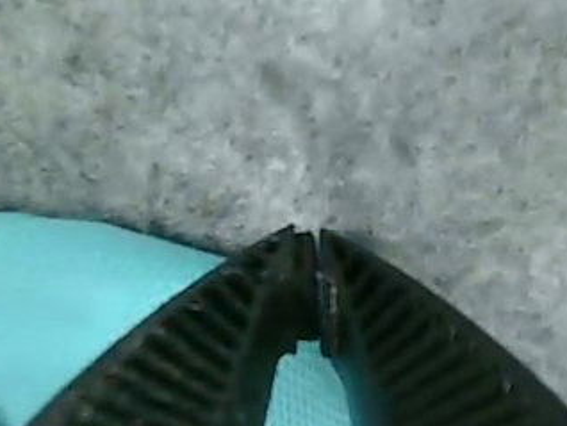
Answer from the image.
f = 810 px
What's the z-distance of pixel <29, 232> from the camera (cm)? Approximately 13.0 cm
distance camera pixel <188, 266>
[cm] Approximately 13.0 cm
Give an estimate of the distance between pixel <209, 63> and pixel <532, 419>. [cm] Approximately 6.5 cm
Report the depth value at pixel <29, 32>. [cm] Approximately 12.0 cm
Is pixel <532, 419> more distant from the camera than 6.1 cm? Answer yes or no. Yes
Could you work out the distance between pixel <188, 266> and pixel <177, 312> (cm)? Approximately 2.0 cm
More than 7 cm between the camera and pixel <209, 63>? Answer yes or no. Yes
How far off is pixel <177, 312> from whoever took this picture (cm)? Approximately 11.0 cm
